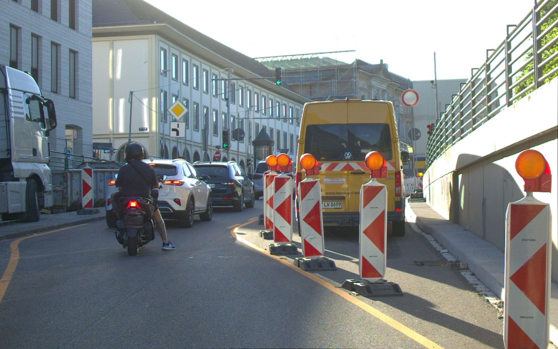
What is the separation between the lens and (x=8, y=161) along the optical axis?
2194 cm

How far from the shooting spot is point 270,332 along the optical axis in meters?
8.57

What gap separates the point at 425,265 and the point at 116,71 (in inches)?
2229

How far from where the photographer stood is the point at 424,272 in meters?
13.0

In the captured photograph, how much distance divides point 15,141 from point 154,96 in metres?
46.4

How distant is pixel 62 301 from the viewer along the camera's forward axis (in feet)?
33.9

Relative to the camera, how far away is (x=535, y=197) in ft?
39.4

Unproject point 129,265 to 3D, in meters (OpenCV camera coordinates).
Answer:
(-2.06, 1.30, 13.85)

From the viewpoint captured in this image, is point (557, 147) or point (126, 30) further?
point (126, 30)

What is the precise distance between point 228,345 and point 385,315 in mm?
2057

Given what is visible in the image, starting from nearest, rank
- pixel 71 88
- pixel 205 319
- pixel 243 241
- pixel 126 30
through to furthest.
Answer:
pixel 205 319 → pixel 243 241 → pixel 71 88 → pixel 126 30

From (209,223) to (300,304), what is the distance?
42.0 feet

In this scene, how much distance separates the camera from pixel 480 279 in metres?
12.2

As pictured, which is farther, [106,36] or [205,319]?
[106,36]

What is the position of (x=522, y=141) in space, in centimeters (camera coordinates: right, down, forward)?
(305, -36, 1239)

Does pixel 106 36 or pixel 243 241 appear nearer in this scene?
pixel 243 241

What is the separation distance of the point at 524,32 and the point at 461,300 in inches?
190

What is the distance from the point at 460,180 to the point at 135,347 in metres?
12.9

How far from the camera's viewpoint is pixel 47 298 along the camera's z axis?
10.6 meters

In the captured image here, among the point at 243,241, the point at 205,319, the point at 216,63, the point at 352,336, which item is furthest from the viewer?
the point at 216,63

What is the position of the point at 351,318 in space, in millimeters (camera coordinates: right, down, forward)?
(700, 1385, 9402)

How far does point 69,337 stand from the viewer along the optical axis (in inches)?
326

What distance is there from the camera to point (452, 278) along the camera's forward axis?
1228 centimetres
